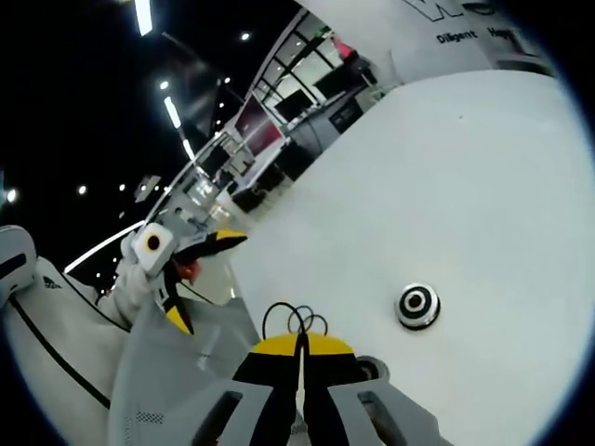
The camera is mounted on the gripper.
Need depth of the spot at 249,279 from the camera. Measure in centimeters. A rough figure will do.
42
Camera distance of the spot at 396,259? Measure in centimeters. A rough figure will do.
21
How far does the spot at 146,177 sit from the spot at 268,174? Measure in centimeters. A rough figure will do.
286
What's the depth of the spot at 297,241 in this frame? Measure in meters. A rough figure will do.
0.38
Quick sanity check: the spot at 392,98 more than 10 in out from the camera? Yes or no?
yes
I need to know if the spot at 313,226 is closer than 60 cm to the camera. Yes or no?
yes
